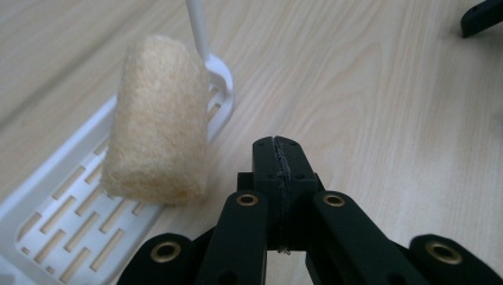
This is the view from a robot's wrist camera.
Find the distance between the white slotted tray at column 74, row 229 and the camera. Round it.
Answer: around 14 centimeters
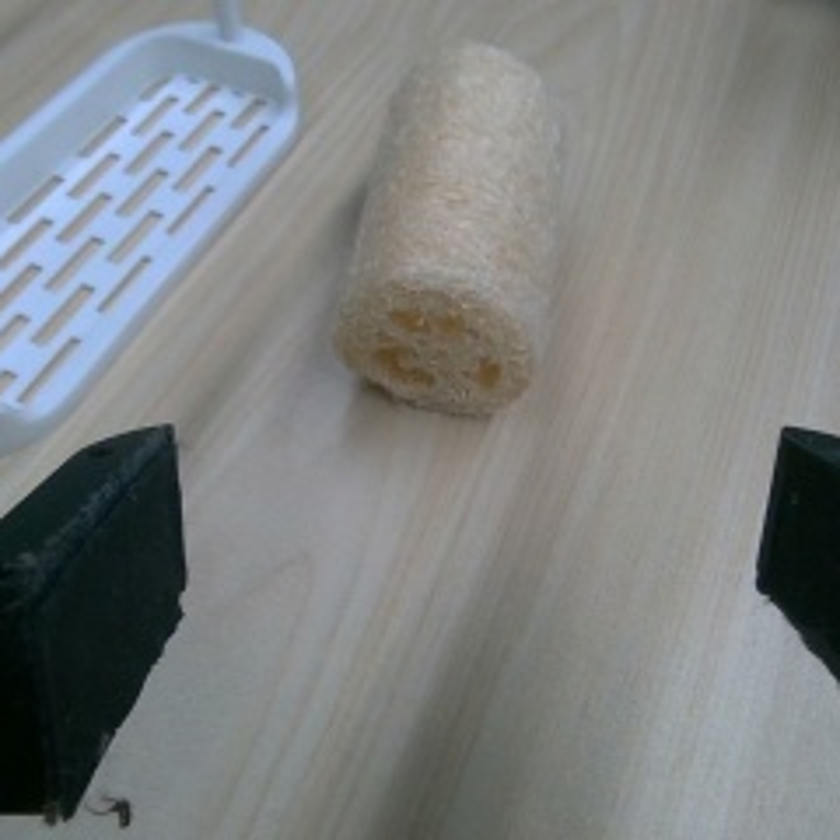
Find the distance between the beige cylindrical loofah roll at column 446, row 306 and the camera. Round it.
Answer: around 15 centimeters
